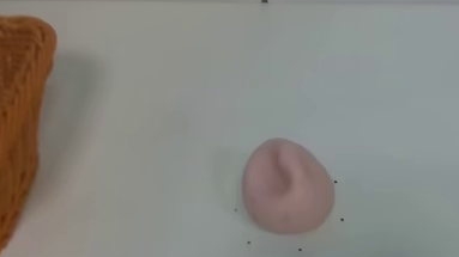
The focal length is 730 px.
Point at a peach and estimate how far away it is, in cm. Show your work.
Pixel: (289, 185)
Edges: (288, 140), (288, 233)
Size in the image = 233 - 140 = 93 px
Actual size ≈ 6.7 cm
Distance from the camera = focal length · actual size / size in the image = 730 · 6.7 / 93 = 52.6 cm
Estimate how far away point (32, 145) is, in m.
0.52
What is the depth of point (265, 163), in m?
0.50
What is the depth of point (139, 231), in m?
0.51
